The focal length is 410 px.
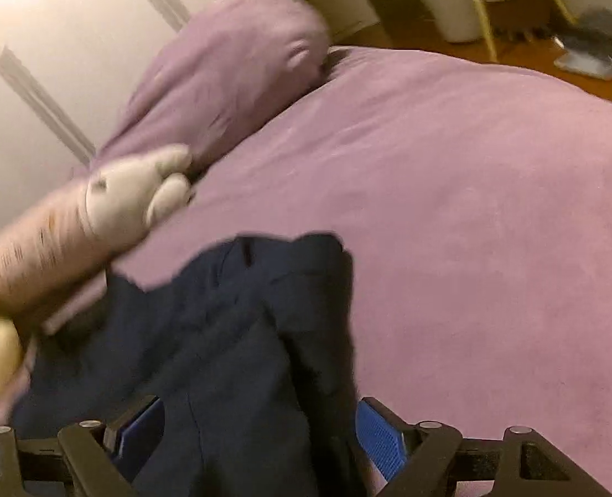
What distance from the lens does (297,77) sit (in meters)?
0.685

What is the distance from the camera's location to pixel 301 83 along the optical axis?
0.695 m

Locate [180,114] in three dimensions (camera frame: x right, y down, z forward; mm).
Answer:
(-217, -246, 689)

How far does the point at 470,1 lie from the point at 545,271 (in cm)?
197.0

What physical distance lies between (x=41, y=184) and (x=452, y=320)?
7.606ft

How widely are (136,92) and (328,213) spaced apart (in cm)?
61.0

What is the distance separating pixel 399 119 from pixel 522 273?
0.262 meters

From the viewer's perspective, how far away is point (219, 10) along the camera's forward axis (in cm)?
70.0

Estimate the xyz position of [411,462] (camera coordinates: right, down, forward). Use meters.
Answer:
(0.022, 0.041, 0.072)

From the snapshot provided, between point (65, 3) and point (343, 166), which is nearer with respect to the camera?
point (343, 166)

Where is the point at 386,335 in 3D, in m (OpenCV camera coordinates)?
(0.045, 0.047, 0.223)

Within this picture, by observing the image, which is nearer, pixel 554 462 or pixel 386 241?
pixel 554 462

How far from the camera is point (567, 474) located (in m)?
0.061

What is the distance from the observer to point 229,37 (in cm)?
67.2

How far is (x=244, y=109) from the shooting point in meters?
0.685

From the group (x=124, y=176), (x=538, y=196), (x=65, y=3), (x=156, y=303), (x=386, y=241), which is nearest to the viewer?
(x=538, y=196)

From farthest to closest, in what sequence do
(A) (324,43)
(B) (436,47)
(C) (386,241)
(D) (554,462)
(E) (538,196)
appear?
(B) (436,47), (A) (324,43), (C) (386,241), (E) (538,196), (D) (554,462)

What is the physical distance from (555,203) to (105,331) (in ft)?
1.350

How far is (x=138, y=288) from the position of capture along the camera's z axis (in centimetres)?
40.7

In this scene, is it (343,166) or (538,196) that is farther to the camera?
(343,166)

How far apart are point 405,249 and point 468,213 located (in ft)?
0.163

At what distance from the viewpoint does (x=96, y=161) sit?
2.479 feet

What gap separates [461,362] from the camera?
0.600 ft
